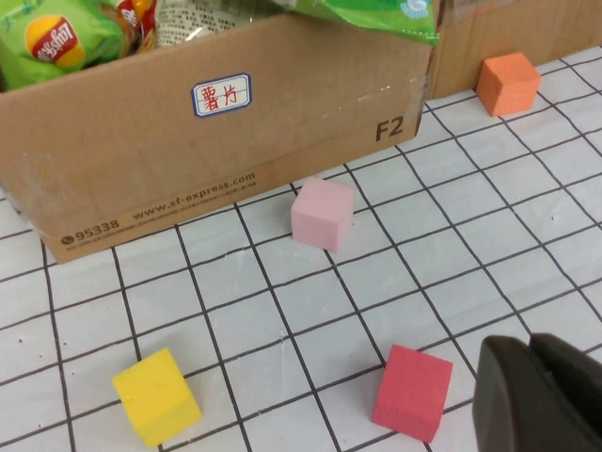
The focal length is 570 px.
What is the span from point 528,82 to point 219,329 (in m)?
0.324

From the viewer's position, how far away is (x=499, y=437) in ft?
0.321

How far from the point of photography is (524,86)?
0.480m

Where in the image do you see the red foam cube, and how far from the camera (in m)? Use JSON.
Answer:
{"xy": [412, 392], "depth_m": 0.319}

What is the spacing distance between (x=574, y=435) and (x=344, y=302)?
318 mm

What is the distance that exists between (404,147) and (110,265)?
0.257 m

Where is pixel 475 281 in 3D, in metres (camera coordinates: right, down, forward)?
(0.125, 0.034, 0.402)

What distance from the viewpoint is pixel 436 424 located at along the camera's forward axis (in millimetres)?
311

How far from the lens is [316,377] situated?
363 millimetres

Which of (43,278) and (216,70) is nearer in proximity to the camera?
(216,70)

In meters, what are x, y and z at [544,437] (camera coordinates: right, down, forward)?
(0.033, 0.028, 0.077)

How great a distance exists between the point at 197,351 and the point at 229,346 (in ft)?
0.071

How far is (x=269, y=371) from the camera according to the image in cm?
36.6

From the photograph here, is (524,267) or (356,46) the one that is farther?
(524,267)

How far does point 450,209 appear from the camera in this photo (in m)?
0.442

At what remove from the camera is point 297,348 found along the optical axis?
375 millimetres

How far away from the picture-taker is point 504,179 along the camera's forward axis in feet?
1.504

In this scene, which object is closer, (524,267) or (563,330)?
(563,330)
